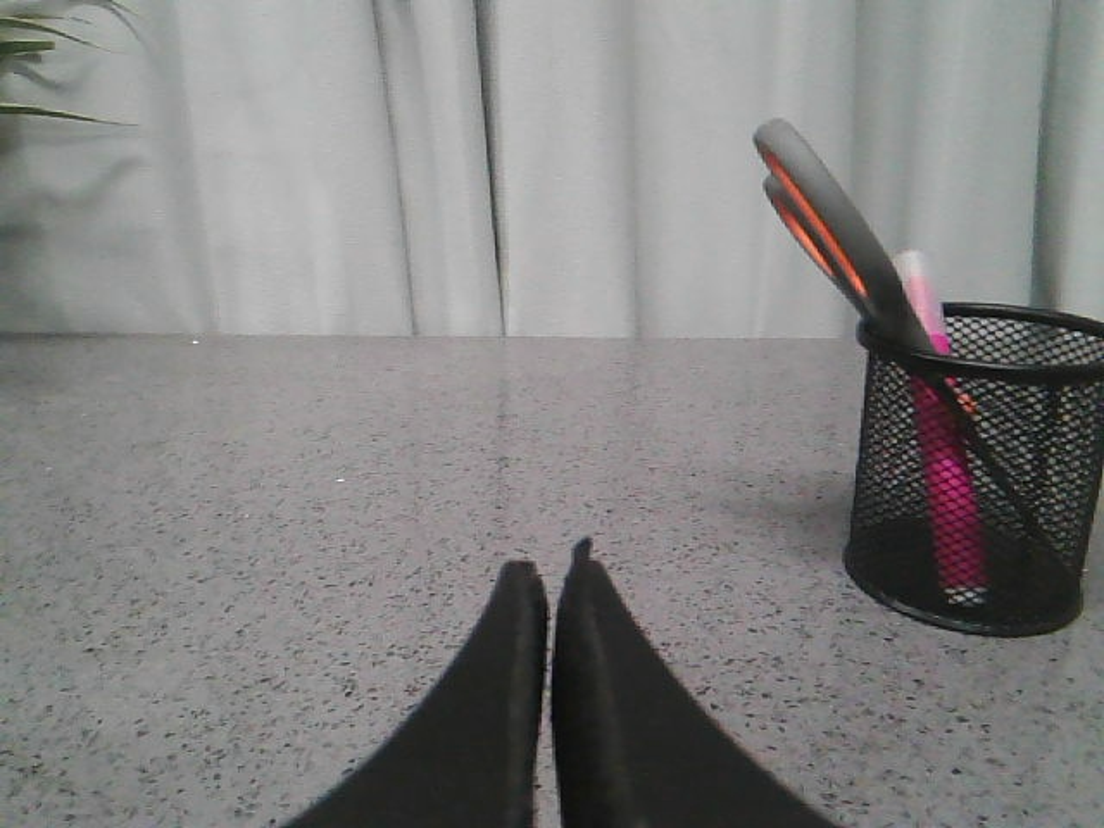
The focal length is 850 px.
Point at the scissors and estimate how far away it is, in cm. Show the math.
Pixel: (825, 223)
Edges: (758, 132), (923, 353)
Span in the image = √((923 - 758)² + (353 - 132)²) = 276 px
Physical span ≈ 9.1 cm
Depth = focal length × physical span / span in the image = 850 × 9.1 / 276 = 28.0 cm
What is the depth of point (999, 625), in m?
0.292
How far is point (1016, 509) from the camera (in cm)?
28.0
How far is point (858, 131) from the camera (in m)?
0.627
